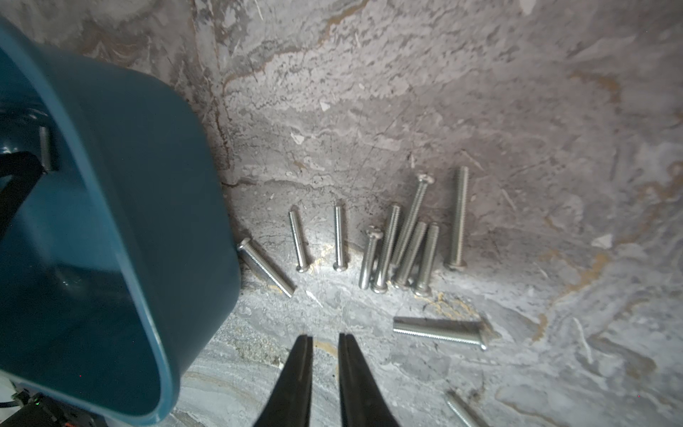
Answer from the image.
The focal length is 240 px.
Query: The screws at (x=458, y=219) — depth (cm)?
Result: About 10.4 cm.
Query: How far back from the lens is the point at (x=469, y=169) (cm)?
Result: About 10.0 cm.
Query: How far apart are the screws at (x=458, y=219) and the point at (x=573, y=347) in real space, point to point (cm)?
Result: About 7.6 cm.
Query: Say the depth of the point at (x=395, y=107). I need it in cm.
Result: About 10.2 cm.
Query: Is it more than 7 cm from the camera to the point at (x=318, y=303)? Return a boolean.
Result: True
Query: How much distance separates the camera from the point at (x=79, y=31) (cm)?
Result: About 14.2 cm.
